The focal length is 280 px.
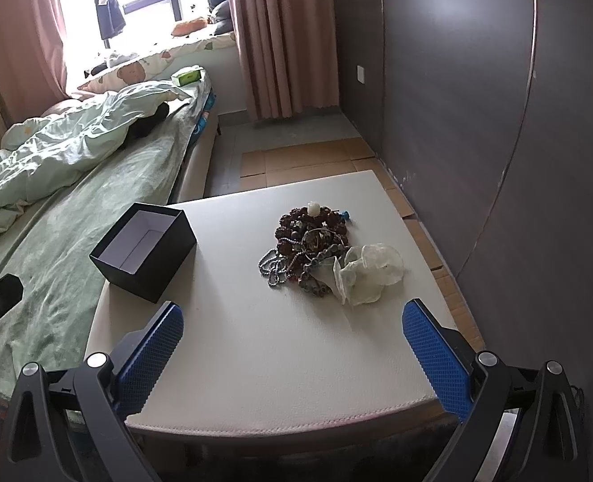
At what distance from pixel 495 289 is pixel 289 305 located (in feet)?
2.00

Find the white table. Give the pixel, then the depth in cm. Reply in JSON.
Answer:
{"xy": [272, 350], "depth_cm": 26.3}

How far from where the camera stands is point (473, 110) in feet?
1.75

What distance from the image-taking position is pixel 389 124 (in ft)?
3.52

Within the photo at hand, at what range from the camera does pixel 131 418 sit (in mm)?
205

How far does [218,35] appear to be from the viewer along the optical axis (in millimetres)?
1304

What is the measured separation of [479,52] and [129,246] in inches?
32.68

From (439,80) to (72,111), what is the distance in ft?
4.97

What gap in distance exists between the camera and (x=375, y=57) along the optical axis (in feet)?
3.23

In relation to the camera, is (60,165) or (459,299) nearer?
(60,165)

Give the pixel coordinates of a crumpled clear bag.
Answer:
[369,274]

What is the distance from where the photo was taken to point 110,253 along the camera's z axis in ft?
1.08

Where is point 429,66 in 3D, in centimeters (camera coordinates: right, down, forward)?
(41.6, -52.9, 64.8)

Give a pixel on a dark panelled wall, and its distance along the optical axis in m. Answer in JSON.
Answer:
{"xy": [491, 95], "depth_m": 0.448}

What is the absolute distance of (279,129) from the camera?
1.63 metres

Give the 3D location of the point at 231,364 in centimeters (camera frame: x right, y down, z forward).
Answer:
(-6.6, 12.7, 25.5)

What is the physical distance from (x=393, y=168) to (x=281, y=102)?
0.86m

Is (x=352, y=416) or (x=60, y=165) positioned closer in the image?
(x=352, y=416)

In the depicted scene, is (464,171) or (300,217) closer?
(300,217)

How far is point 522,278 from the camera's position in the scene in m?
0.47
